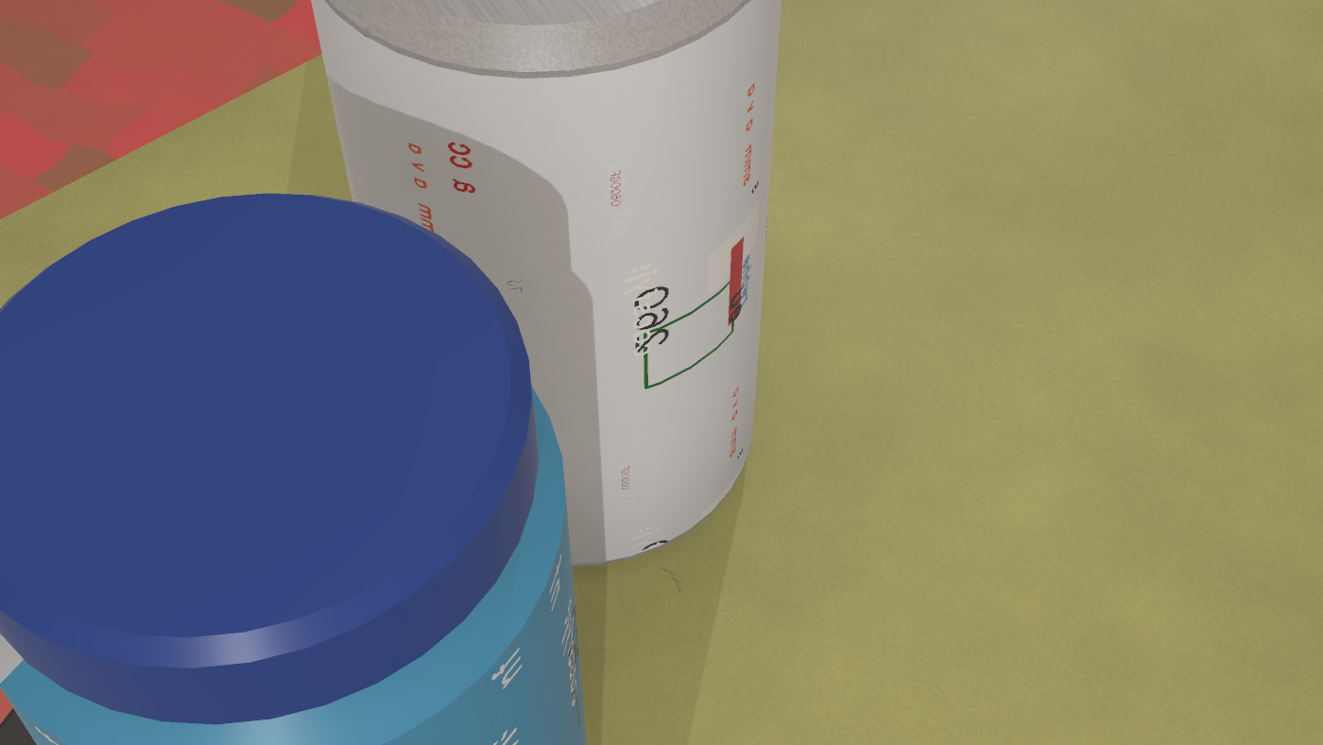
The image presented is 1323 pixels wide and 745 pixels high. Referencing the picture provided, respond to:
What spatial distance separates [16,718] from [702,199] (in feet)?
0.492

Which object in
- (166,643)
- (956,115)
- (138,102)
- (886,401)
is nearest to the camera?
(166,643)

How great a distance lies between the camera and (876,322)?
338mm

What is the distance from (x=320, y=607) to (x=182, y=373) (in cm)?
3.3

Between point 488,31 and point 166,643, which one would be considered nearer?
point 166,643

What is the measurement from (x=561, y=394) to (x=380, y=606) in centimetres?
10.5

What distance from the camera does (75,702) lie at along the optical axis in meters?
0.167

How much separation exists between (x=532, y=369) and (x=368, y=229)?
0.073 m

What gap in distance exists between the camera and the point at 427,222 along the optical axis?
0.776 feet

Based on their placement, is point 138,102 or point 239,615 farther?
point 138,102

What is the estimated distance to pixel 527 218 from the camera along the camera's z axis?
9.03 inches

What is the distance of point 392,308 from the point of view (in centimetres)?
17.7

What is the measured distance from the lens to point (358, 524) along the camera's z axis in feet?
0.526

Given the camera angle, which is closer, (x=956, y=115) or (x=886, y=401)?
(x=886, y=401)

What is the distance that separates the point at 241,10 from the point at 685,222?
1648 mm

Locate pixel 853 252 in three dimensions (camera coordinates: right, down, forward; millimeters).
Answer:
(40, -25, 350)

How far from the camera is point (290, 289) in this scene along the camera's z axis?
179 mm

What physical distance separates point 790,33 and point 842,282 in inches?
3.07

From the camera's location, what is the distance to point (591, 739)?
281mm

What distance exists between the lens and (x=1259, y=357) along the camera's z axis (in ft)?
1.091

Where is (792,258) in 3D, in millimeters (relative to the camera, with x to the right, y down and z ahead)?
(27, -24, 349)

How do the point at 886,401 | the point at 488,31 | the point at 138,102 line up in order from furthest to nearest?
the point at 138,102, the point at 886,401, the point at 488,31

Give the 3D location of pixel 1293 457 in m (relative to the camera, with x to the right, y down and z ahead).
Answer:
(0.119, 0.016, 0.317)
